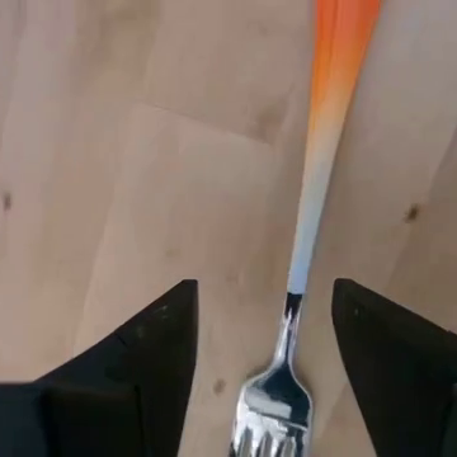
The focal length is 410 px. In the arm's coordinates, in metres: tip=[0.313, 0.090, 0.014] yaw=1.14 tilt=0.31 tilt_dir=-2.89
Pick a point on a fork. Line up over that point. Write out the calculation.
Fork: at (272, 427)
Where the gripper would land: (276, 281)
Offset right in the image ≈ -0.002 m
Offset up in the image ≈ -0.054 m
Image right, in the arm's axes = (cos(yaw), sin(yaw)) = (cos(1.14), sin(1.14)) = (0.418, 0.909)
Image up, in the arm's axes = (-sin(yaw), cos(yaw)) = (-0.909, 0.418)
Move = offset right × image right + offset up × image up = -0.002 × (0.418, 0.909) + (-0.054) × (-0.909, 0.418) = (0.048, -0.024) m
New position = tip + move = (0.313, 0.090) + (0.048, -0.024) = (0.361, 0.066) m
Distance to move = √(0.048² + (-0.024)²) = 0.054 m
Lined up to begin with (within 0.02 m)? 0.054 ≥ 0.02, so no
